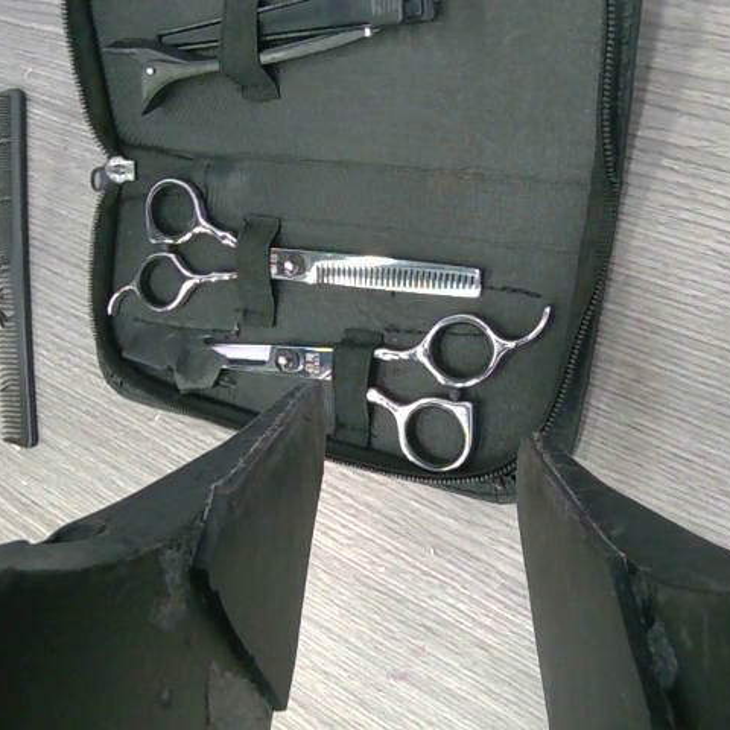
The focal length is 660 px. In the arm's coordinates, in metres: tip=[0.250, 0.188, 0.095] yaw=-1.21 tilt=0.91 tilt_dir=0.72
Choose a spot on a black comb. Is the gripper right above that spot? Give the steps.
Black comb: pixel (11, 99)
Where the gripper would land: (509, 407)
Gap right in the image ≈ -0.246 m
Gap up in the image ≈ 0.133 m
Image right, in the arm's axes = (cos(yaw), sin(yaw)) = (cos(-1.21), sin(-1.21)) = (0.353, -0.936)
Image up, in the arm's axes = (-sin(yaw), cos(yaw)) = (0.936, 0.353)
Move = gap right * image right + gap up * image up = -0.246 * (0.353, -0.936) + 0.133 * (0.936, 0.353) = (0.038, 0.277) m
New position = tip + move = (0.250, 0.188) + (0.038, 0.277) = (0.288, 0.465) m
Length of the move = sqrt(0.038^2 + 0.277^2) = 0.280 m
Lined up (within 0.02 m)? 0.280 >= 0.02, so no
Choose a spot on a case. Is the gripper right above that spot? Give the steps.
Case: pixel (418, 145)
Where the gripper would land: (509, 407)
Gap right in the image ≈ -0.031 m
Gap up in the image ≈ 0.088 m
Image right, in the arm's axes = (cos(yaw), sin(yaw)) = (cos(-1.21), sin(-1.21)) = (0.353, -0.936)
Image up, in the arm's axes = (-sin(yaw), cos(yaw)) = (0.936, 0.353)
Move = gap right * image right + gap up * image up = -0.031 * (0.353, -0.936) + 0.088 * (0.936, 0.353) = (0.071, 0.060) m
New position = tip + move = (0.250, 0.188) + (0.071, 0.060) = (0.321, 0.248) m
Length of the move = sqrt(0.071^2 + 0.060^2) = 0.093 m
Lined up (within 0.02 m)? 0.093 >= 0.02, so no
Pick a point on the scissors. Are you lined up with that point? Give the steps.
Scissors: pixel (294, 361)
Where the gripper would land: (509, 407)
Gap right in the image ≈ -0.082 m
Gap up in the image ≈ 0.014 m
Image right, in the arm's axes = (cos(yaw), sin(yaw)) = (cos(-1.21), sin(-1.21)) = (0.353, -0.936)
Image up, in the arm's axes = (-sin(yaw), cos(yaw)) = (0.936, 0.353)
Move = gap right * image right + gap up * image up = -0.082 * (0.353, -0.936) + 0.014 * (0.936, 0.353) = (-0.016, 0.082) m
New position = tip + move = (0.250, 0.188) + (-0.016, 0.082) = (0.234, 0.270) m
Length of the move = sqrt((-0.016)^2 + 0.082^2) = 0.084 m
Lined up (within 0.02 m)? 0.084 >= 0.02, so no
